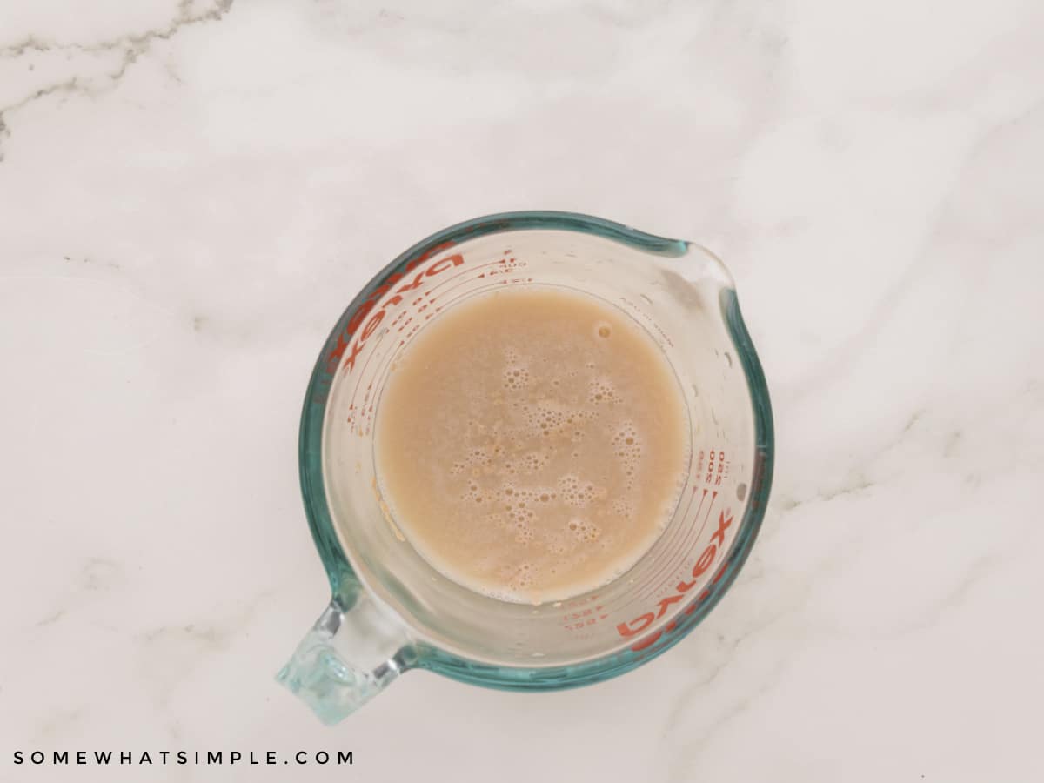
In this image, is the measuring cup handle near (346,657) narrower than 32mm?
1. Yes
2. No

1

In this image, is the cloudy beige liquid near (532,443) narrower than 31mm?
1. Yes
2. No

2

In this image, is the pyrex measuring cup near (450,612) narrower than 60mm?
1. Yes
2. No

2

